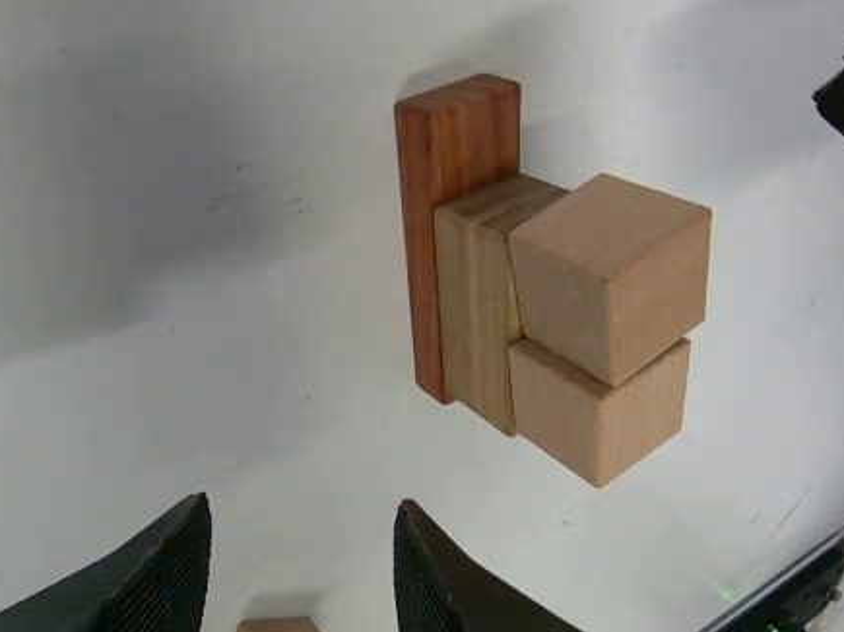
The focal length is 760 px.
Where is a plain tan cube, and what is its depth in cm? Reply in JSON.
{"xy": [612, 264], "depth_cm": 15.1}
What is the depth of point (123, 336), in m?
0.181
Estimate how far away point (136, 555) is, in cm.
10.8
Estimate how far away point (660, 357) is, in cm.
17.1
